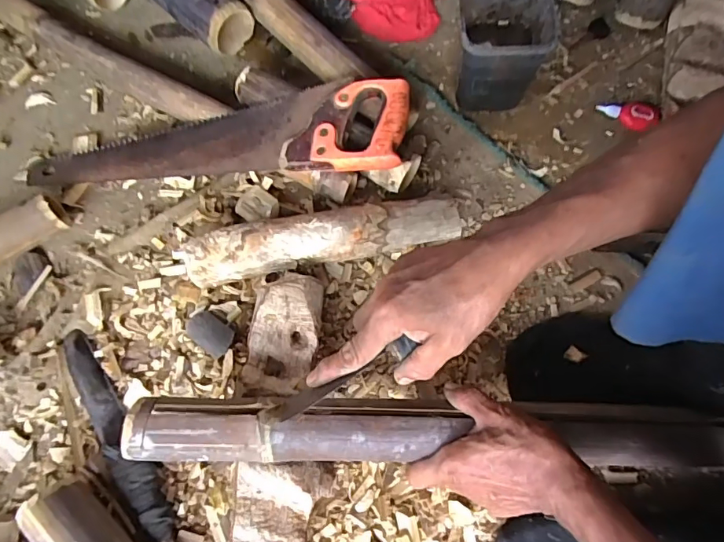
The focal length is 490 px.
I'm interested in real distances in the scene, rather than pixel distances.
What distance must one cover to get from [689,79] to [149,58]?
0.740 m

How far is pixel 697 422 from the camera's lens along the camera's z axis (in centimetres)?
44.9

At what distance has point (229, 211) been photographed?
62.0 cm

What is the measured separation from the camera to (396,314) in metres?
0.355

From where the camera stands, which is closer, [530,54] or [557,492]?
[557,492]

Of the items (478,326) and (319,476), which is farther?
(319,476)

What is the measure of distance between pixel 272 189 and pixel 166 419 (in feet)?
1.064

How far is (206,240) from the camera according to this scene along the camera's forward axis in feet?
1.777

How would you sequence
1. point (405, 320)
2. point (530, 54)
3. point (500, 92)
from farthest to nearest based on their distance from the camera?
point (500, 92) > point (530, 54) > point (405, 320)

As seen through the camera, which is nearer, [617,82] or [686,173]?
[686,173]

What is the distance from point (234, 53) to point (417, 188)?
0.345 m

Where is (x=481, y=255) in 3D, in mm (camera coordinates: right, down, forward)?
(85, -11, 349)

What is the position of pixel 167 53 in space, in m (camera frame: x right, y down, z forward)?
(-0.292, -0.326, 0.738)

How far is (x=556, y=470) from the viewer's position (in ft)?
1.230

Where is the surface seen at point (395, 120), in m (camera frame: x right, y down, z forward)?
(0.038, -0.174, 0.570)

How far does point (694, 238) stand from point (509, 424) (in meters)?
0.199

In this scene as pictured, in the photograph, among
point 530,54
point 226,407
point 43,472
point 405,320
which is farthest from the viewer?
point 530,54

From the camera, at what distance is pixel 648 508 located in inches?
18.42

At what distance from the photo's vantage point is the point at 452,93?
725 millimetres

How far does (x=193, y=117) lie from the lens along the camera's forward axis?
0.645 meters

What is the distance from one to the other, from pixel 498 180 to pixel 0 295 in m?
0.639

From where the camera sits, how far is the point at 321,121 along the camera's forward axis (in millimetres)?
587

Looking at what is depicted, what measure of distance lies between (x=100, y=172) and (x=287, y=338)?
35.3cm
